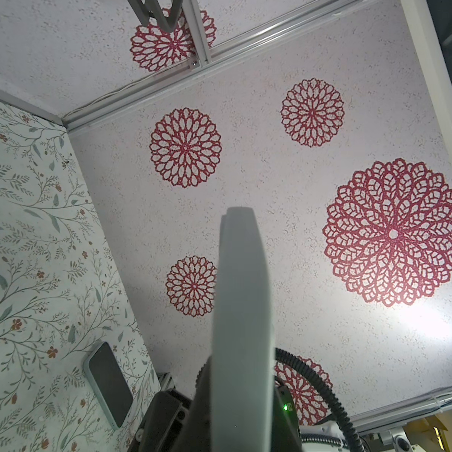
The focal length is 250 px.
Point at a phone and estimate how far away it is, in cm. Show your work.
Position in the image: (104, 375)
Edge pixels: (93, 352), (125, 418)
Apparent span = sqrt((125 - 93)**2 + (418 - 352)**2) = 73 px
Real span ~ 15.0 cm
Depth = focal length * real span / apparent span = 250 * 15.0 / 73 = 51.4 cm
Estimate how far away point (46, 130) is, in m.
0.59
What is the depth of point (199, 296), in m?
0.75
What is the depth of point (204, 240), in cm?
73.7
